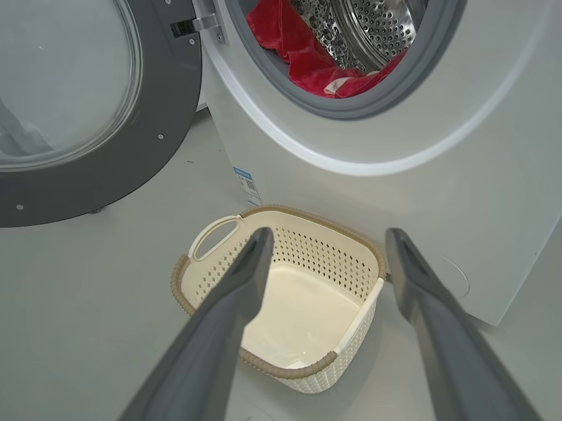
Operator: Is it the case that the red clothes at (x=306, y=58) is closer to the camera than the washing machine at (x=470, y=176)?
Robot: no
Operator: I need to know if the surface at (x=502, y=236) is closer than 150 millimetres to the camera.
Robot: no
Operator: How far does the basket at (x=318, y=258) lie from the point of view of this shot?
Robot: The basket at (x=318, y=258) sits about 516 millimetres away.
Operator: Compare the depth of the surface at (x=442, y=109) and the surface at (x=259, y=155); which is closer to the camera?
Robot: The surface at (x=442, y=109).
